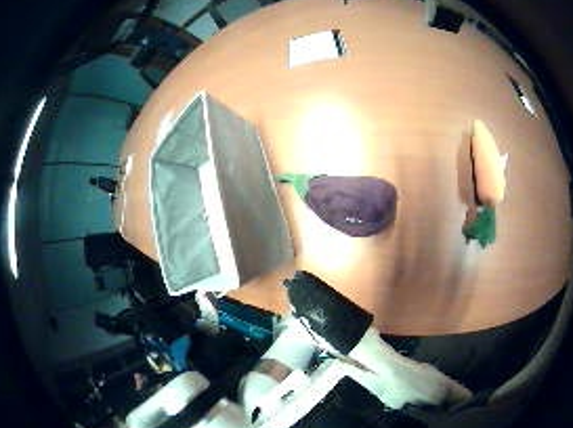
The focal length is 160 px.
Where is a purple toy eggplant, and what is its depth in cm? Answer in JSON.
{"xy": [357, 204], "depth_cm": 18.6}
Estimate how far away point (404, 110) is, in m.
0.21
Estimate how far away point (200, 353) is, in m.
0.46
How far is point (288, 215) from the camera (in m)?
0.32
